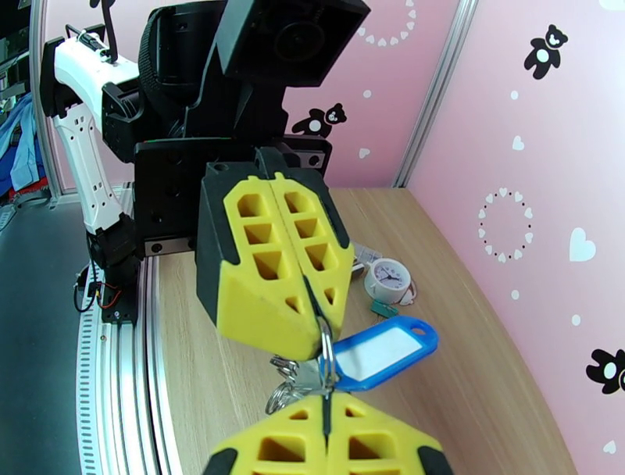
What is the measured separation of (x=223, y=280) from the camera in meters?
0.100

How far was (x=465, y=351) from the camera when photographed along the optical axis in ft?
1.952

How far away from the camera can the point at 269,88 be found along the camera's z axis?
134mm

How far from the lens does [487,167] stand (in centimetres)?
71.0

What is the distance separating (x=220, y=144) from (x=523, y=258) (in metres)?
0.695

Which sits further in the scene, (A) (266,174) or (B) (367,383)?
(A) (266,174)

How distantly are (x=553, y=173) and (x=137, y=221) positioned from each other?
705 millimetres

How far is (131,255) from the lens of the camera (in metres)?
0.488

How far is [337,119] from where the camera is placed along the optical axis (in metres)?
0.827

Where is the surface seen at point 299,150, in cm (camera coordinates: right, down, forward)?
(-1.2, -4.8, 16.3)

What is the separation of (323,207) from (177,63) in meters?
0.123

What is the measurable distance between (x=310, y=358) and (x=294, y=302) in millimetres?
20

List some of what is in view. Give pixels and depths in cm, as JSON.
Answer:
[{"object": "white round clock-face charm", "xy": [387, 280], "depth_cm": 64.5}, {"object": "small teal clip", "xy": [382, 308], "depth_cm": 61.5}, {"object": "blue tag", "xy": [379, 351], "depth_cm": 10.2}]

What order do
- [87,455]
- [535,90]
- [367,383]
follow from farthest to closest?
1. [535,90]
2. [87,455]
3. [367,383]

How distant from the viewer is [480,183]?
73.6 centimetres

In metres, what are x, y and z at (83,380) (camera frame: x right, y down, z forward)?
(-0.381, 0.213, 0.369)

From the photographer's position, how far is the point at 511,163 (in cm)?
64.1

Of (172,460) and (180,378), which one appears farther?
(180,378)
